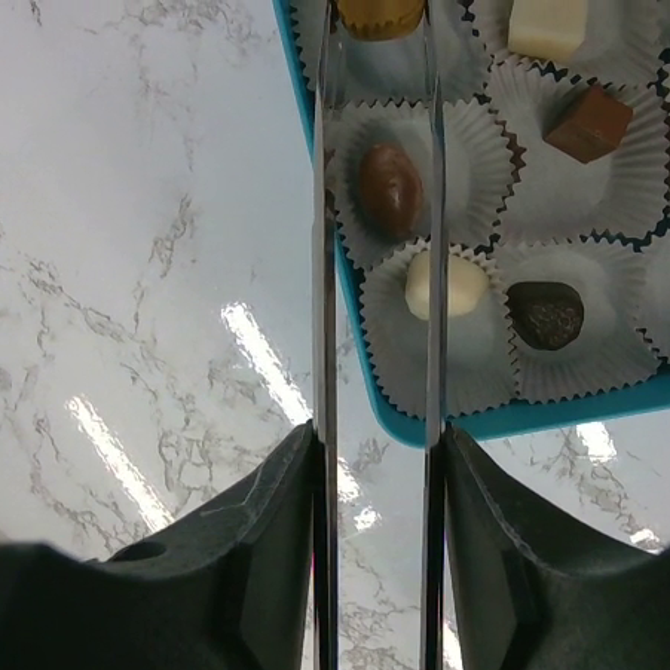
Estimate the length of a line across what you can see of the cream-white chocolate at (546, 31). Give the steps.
Actual size ≈ 2.6 cm
Opposite edges: (510, 31), (586, 31)
Size in the image = 586 - 510 = 76 px
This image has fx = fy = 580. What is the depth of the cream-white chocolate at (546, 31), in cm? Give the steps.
Distance from the camera = focal length · actual size / size in the image = 580 · 2.6 / 76 = 19.8 cm
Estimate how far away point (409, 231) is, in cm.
23.7
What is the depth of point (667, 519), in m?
0.287
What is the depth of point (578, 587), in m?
0.044
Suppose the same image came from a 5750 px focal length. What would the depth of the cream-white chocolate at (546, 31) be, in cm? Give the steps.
Distance from the camera = focal length · actual size / size in the image = 5750 · 2.6 / 76 = 196.7 cm
